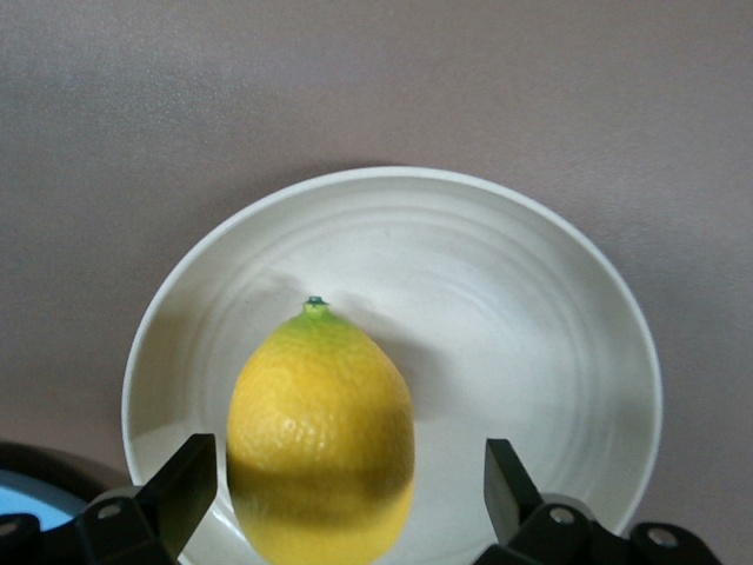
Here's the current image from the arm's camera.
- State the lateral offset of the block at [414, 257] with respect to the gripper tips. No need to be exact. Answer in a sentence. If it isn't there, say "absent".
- absent
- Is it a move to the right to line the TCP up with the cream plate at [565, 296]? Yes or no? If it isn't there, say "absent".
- yes
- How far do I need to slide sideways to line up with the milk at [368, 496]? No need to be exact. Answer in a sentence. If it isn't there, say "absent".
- absent
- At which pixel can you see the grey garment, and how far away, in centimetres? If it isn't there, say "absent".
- absent
